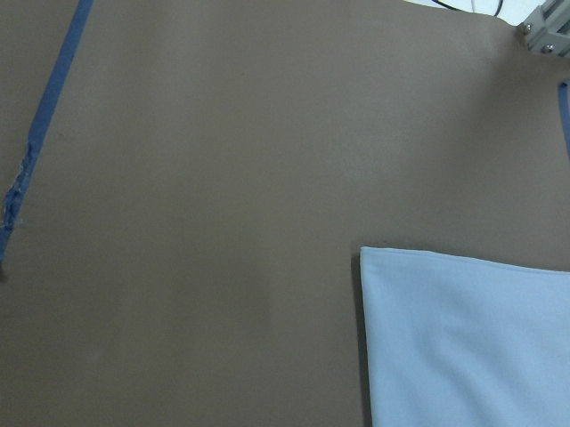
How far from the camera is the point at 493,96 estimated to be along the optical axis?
353 millimetres

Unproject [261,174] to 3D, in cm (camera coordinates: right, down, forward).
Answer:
(-1.6, -2.8, 28.3)

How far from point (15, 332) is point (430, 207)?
271 mm

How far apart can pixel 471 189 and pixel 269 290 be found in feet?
0.571

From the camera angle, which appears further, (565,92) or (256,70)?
(565,92)

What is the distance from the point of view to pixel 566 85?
1.231 ft

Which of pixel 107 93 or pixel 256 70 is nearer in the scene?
pixel 107 93

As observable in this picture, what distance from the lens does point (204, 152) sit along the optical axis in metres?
0.280

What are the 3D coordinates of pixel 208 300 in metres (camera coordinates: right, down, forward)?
(-0.046, 0.050, 0.246)

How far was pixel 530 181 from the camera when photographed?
1.074 feet

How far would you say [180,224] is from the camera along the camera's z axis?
259 mm

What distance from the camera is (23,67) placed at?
10.89 inches

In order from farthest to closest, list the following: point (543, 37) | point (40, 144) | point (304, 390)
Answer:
point (543, 37)
point (40, 144)
point (304, 390)

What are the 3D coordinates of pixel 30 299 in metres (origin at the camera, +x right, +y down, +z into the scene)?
(-0.140, 0.046, 0.228)

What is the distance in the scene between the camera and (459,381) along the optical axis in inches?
10.11

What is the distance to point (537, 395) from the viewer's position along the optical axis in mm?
263

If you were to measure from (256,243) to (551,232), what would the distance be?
8.90 inches

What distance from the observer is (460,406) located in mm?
251

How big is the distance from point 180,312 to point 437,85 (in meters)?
0.270

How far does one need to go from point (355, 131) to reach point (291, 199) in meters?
0.078

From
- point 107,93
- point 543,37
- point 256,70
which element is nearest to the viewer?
point 107,93

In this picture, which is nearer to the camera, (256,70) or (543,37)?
(256,70)

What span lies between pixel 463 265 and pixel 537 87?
0.644ft
